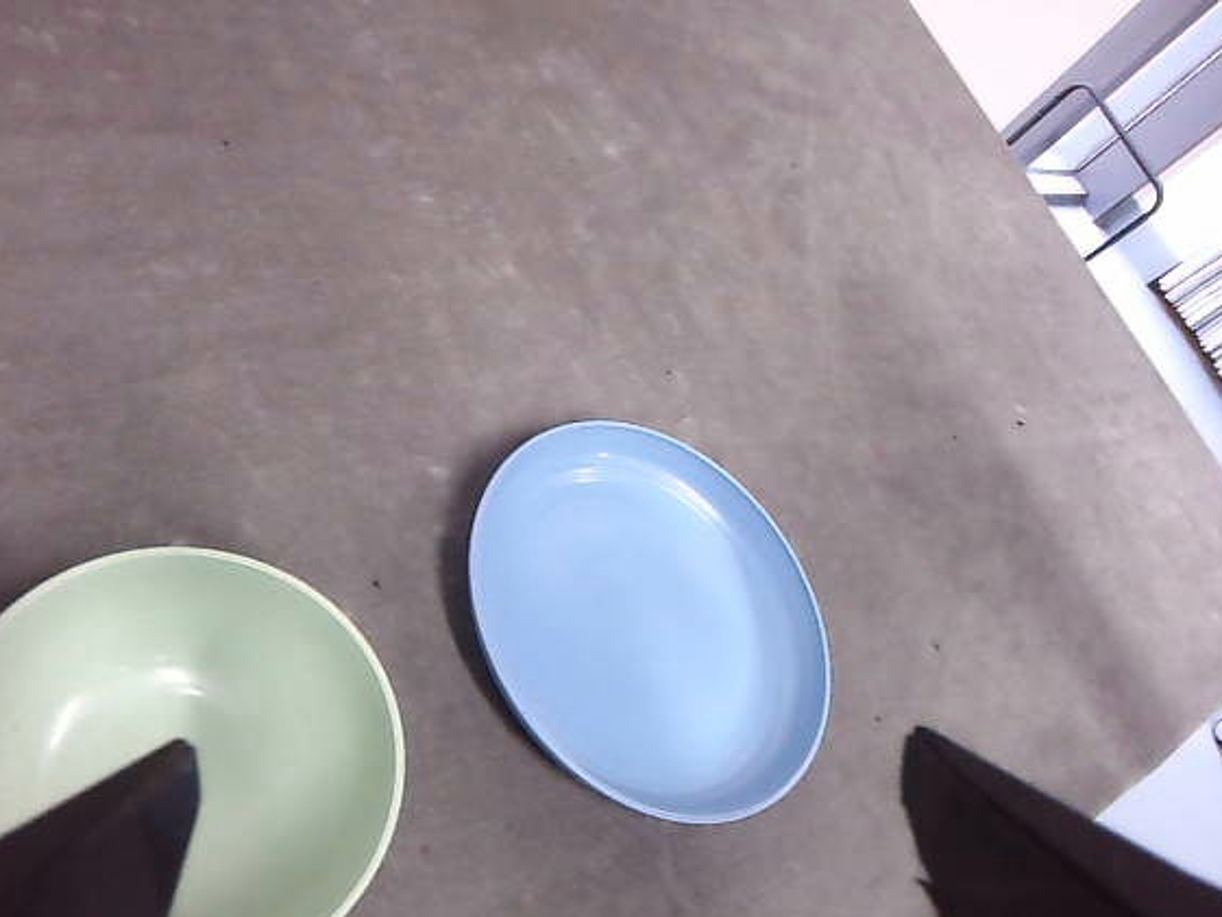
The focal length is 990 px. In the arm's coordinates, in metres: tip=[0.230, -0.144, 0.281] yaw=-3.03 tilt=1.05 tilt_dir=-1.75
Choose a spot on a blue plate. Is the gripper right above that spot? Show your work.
Blue plate: pixel (648, 617)
Spot straight below the gripper: below the picture
Gap right in the picture ≈ 0.172 m
Gap up in the picture ≈ 0.195 m
Picture right, in the arm's axes = (cos(yaw), sin(yaw)) = (cos(-3.03), sin(-3.03)) = (-0.994, -0.111)
Picture up, in the arm's axes = (-sin(yaw), cos(yaw)) = (0.111, -0.994)
Move = gap right · picture right + gap up · picture up = 0.172 · (-0.994, -0.111) + 0.195 · (0.111, -0.994) = (-0.149, -0.213) m
Goal = tip + move = (0.230, -0.144) + (-0.149, -0.213) = (0.081, -0.357) m
Length of the move = √((-0.149)² + (-0.213)²) = 0.260 m
Lined up (within 0.02 m)? 0.260 ≥ 0.02, so no
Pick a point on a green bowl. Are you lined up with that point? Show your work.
Green bowl: pixel (269, 763)
Spot straight below the gripper: below the picture
Gap right in the picture ≈ 0.006 m
Gap up in the picture ≈ 0.092 m
Picture right, in the arm's axes = (cos(yaw), sin(yaw)) = (cos(-3.03), sin(-3.03)) = (-0.994, -0.111)
Picture up, in the arm's axes = (-sin(yaw), cos(yaw)) = (0.111, -0.994)
Move = gap right · picture right + gap up · picture up = 0.006 · (-0.994, -0.111) + 0.092 · (0.111, -0.994) = (0.004, -0.092) m
Goal = tip + move = (0.230, -0.144) + (0.004, -0.092) = (0.234, -0.236) m
Length of the move = √(0.004² + (-0.092)²) = 0.092 m
Lined up (within 0.02 m)? 0.092 ≥ 0.02, so no
